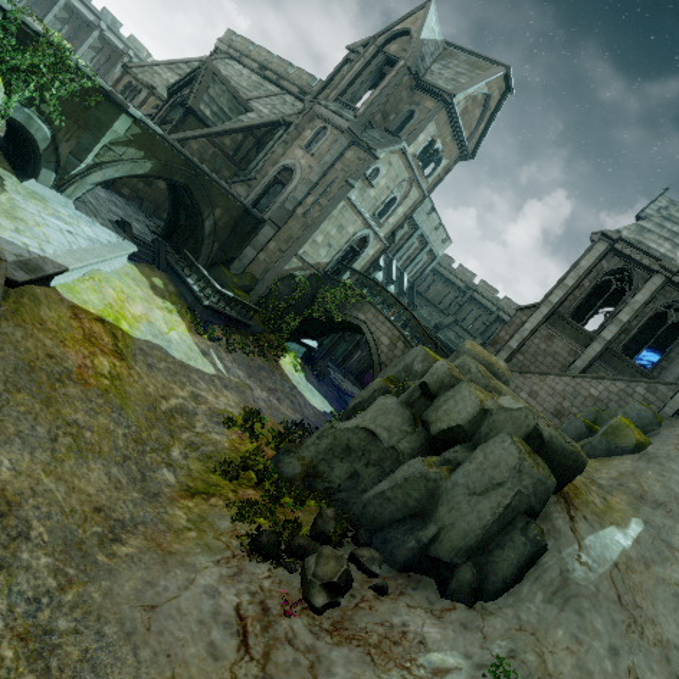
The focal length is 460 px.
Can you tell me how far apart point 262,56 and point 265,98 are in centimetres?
654

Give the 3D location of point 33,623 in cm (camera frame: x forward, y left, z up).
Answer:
(707, 445, -410)

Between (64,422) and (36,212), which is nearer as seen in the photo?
(64,422)

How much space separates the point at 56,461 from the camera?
952cm

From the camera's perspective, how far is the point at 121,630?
7806 millimetres

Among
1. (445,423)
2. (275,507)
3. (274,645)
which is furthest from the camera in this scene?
(445,423)

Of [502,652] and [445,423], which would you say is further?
[445,423]

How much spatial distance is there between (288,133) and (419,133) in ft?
27.4

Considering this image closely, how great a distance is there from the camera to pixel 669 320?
2412cm

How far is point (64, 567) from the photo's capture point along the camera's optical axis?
8.10 metres

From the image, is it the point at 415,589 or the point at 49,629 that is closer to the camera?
the point at 49,629

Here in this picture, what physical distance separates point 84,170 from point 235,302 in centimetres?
910

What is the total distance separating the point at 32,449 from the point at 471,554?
9.43 metres

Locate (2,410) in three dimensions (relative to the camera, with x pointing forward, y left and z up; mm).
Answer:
(9210, 6582, -1349)

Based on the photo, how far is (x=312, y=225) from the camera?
26667 mm

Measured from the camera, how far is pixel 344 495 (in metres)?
14.3

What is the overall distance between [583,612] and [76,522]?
424 inches

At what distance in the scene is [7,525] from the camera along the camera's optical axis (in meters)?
7.67

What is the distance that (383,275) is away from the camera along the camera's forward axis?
38.8 m

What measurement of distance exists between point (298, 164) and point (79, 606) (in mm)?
25756

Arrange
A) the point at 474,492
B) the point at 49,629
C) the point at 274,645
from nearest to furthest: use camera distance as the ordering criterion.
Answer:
the point at 49,629
the point at 274,645
the point at 474,492

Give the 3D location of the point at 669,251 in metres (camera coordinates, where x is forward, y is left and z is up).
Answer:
(24.69, -18.12, 4.93)

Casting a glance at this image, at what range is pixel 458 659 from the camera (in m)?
9.25
